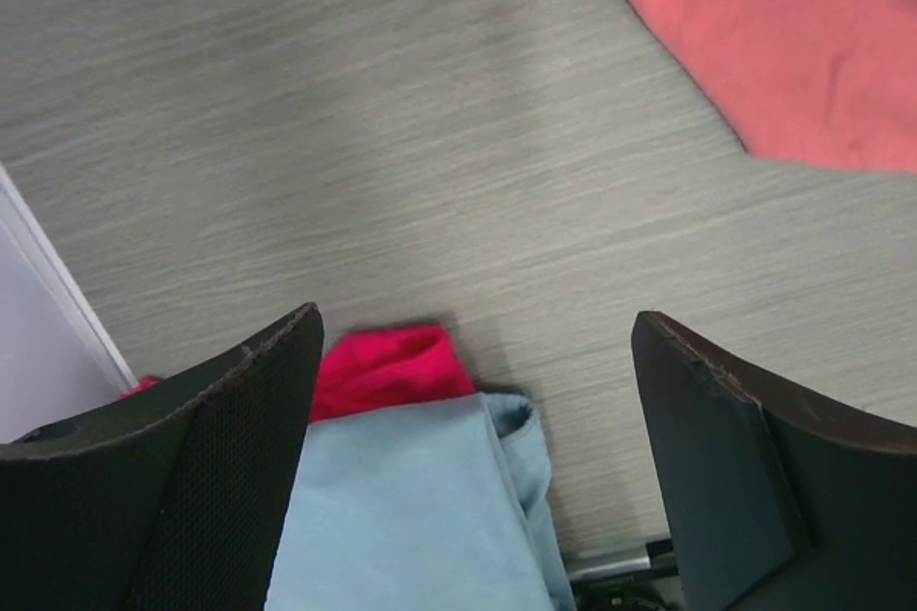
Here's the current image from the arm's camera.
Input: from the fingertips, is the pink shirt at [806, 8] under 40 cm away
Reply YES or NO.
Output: YES
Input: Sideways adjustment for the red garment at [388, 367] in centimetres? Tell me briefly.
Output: It's 5.7 cm left.
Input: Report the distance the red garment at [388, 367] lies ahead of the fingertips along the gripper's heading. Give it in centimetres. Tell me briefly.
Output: Roughly 8.6 cm ahead of the tips.
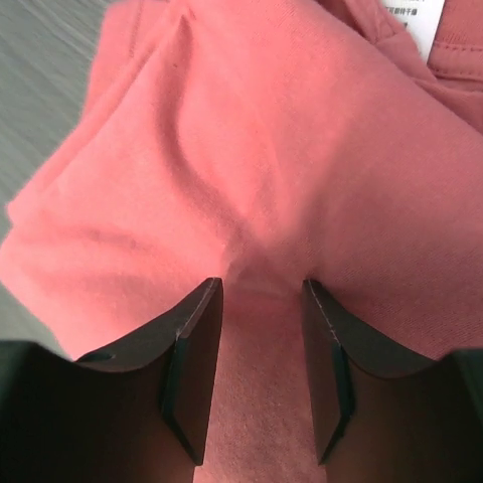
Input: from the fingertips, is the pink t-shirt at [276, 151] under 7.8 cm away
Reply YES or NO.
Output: YES
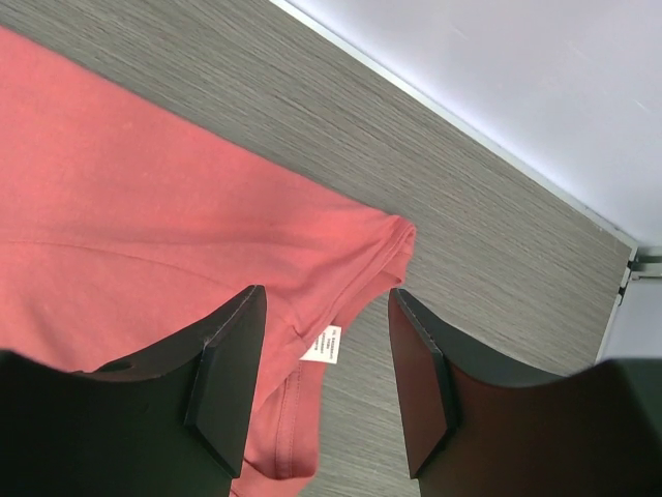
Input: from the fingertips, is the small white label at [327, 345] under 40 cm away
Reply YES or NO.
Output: YES
